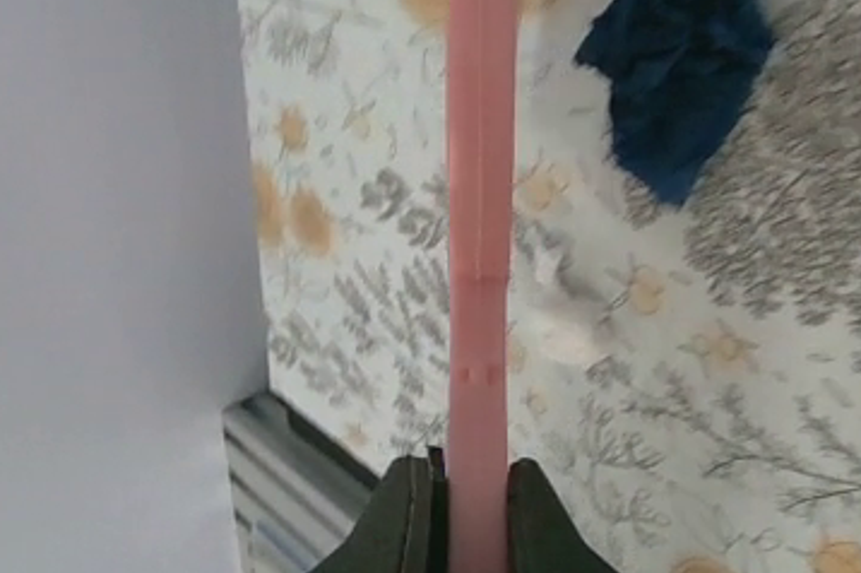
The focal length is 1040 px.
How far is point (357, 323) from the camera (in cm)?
42.4
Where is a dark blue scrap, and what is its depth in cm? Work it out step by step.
Position in the image: (679, 56)
Edges: (602, 14), (744, 109)
Apparent size = sqrt((744 - 602)**2 + (109 - 14)**2) = 171 px
True size ~ 4.1 cm
Depth = focal length * true size / apparent size = 1040 * 4.1 / 171 = 24.9 cm
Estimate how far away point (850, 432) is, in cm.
26.2
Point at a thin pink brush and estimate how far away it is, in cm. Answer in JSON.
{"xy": [482, 111], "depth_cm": 14.6}
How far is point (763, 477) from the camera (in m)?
0.288
